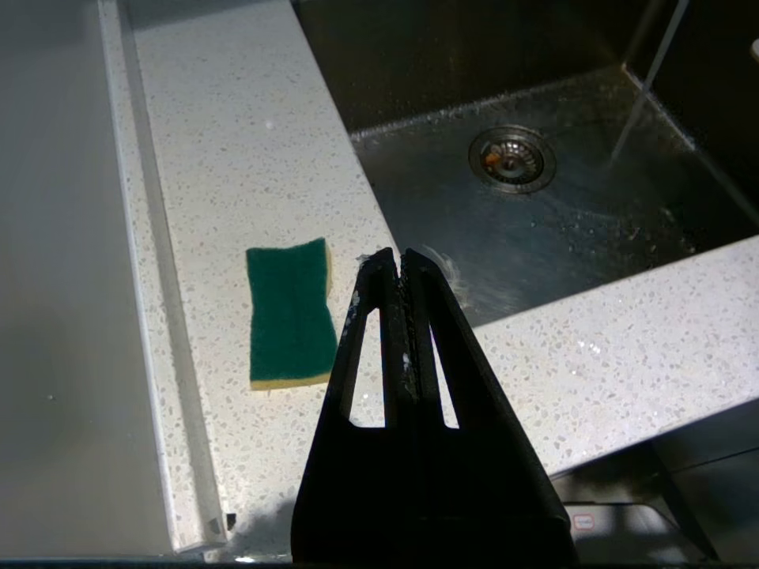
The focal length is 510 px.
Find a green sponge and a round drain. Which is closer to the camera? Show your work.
Green sponge: at (292, 338), depth ≈ 32.9 cm
Round drain: at (510, 151), depth ≈ 71.1 cm
Depths: 32.9 < 71.1
Answer: green sponge
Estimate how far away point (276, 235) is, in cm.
37.4
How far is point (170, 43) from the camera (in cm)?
47.6
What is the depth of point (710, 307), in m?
0.35
